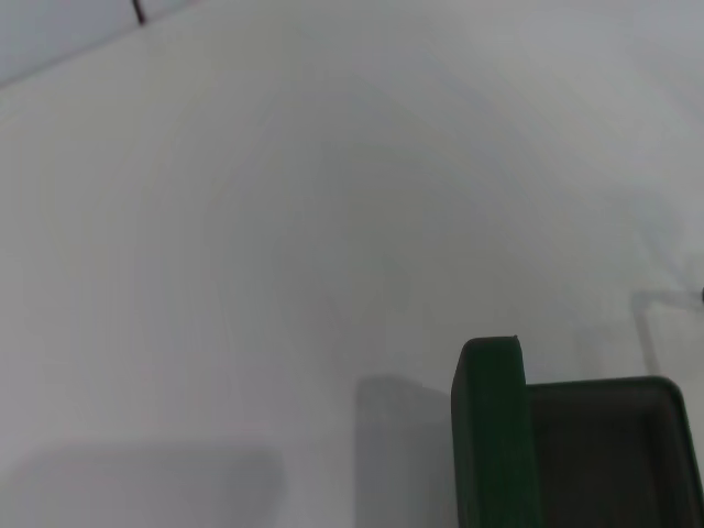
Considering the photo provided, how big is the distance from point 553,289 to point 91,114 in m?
0.257

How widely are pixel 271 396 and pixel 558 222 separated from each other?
0.528 ft

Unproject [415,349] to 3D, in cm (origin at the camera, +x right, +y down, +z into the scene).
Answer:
(3.2, 3.7, 30.0)

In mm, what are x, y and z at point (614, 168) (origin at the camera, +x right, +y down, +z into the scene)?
(136, -50, 342)

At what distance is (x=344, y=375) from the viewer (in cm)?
29.6

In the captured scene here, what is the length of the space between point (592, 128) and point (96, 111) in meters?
0.265

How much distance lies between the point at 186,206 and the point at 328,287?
8.6 cm

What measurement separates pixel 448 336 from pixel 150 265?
145 millimetres

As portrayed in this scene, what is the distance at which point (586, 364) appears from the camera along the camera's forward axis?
0.967 feet

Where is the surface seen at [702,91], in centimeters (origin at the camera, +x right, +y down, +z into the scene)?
(19.2, -9.4, 36.4)

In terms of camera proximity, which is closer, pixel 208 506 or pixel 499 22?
pixel 208 506

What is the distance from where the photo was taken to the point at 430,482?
0.275 metres

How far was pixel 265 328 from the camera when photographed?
1.006ft

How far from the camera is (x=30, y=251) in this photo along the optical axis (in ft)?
1.076

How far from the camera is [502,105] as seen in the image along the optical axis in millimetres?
363

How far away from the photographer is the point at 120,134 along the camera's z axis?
0.359m

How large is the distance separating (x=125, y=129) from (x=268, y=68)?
3.36 inches

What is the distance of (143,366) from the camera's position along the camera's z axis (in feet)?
0.983

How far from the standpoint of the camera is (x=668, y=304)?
30.7cm
